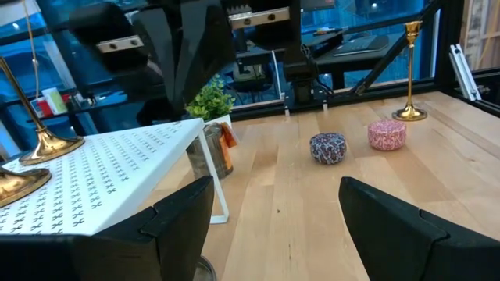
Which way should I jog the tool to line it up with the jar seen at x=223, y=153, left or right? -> left
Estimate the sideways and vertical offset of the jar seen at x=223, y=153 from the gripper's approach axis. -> left 6.5 cm / down 12.6 cm
